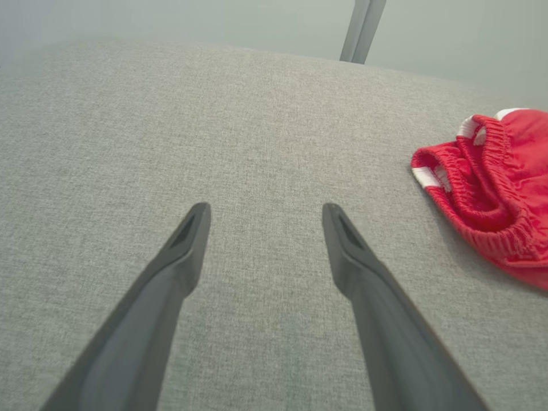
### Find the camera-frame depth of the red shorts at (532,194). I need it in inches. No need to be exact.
8

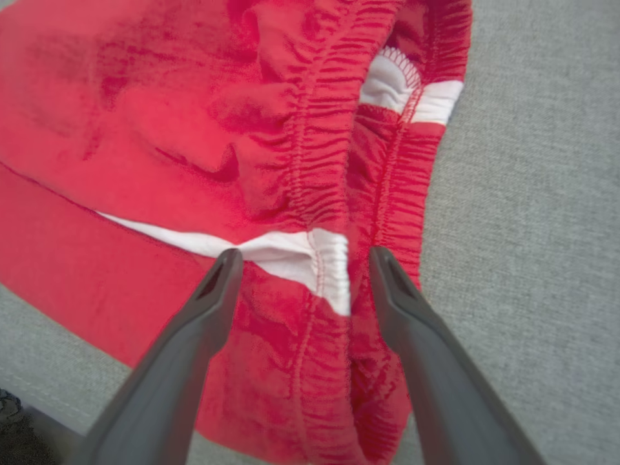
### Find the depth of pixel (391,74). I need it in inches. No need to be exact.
5

